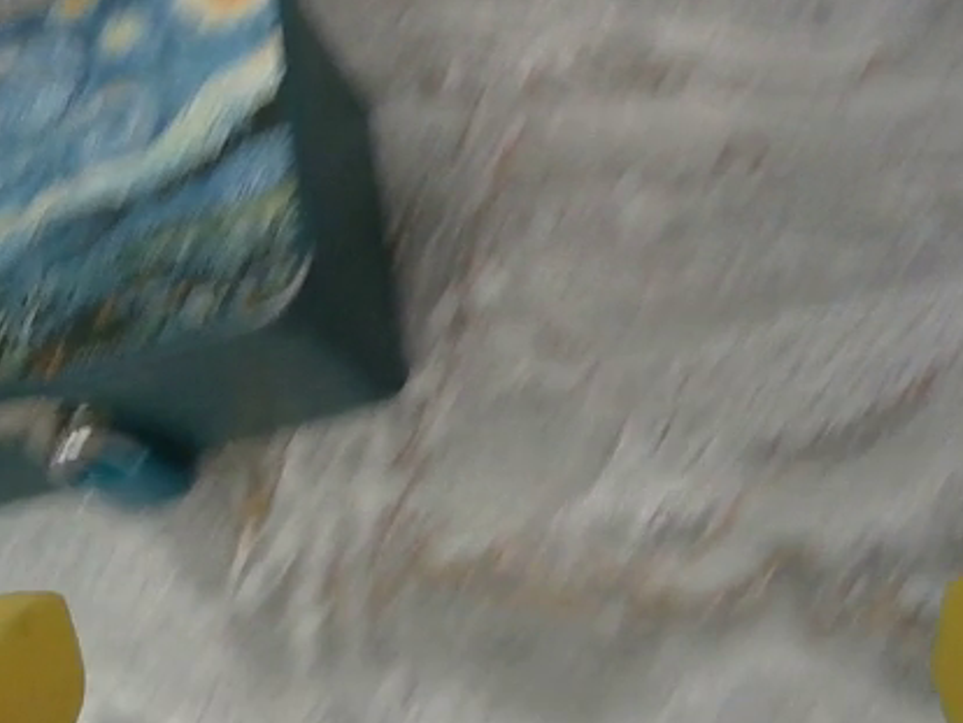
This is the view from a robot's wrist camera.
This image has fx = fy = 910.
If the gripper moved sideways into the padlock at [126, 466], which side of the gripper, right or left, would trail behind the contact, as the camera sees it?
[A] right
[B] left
A

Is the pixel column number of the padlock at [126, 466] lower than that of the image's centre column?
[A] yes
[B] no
A

